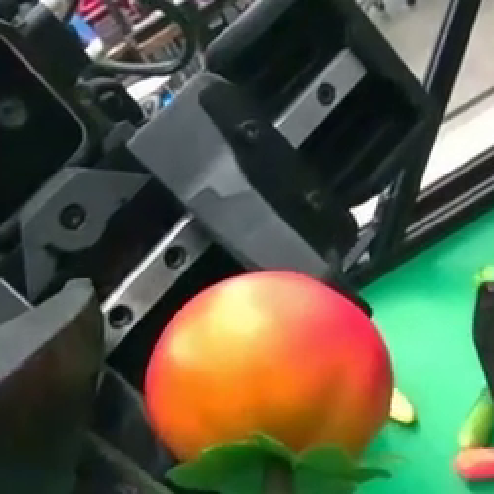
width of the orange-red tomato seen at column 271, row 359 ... 22 millimetres
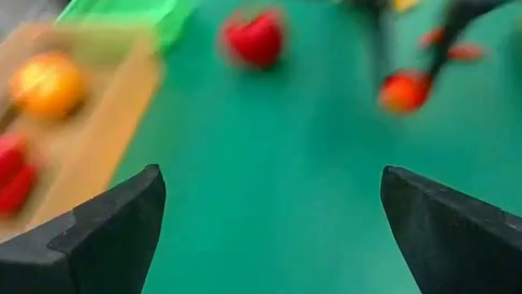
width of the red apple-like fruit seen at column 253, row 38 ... 61 millimetres
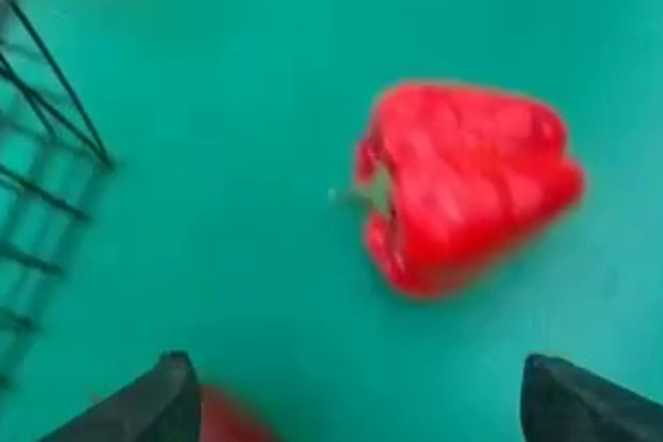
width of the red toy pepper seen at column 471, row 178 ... 74 millimetres
